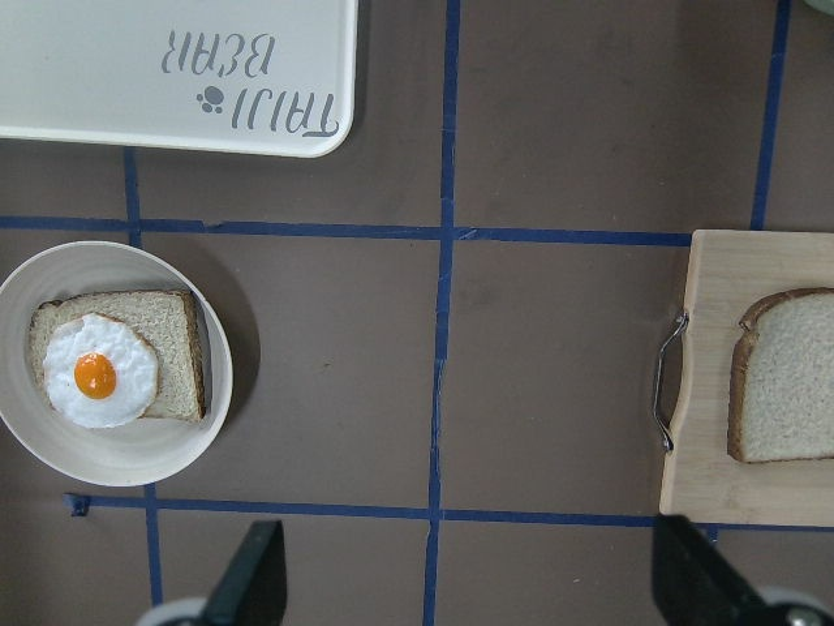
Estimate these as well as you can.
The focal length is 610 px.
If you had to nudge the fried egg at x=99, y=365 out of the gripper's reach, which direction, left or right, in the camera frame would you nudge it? left
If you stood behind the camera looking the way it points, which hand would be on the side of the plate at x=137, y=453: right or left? left
